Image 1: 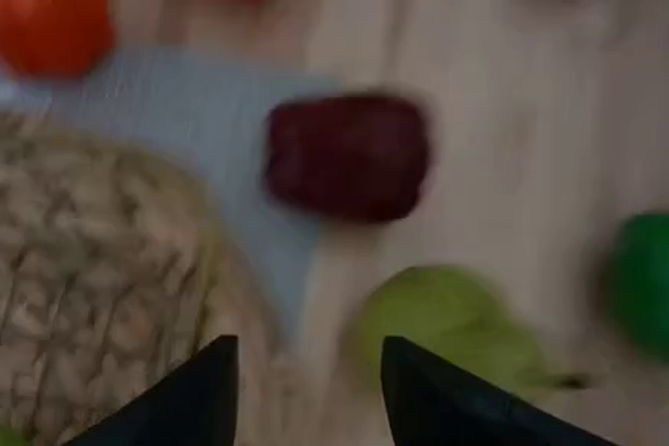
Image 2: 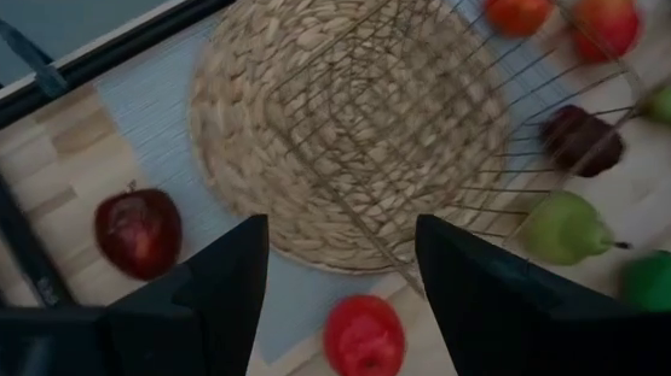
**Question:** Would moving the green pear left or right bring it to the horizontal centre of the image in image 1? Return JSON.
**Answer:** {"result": "left"}

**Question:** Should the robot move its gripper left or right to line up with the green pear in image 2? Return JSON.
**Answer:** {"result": "right"}

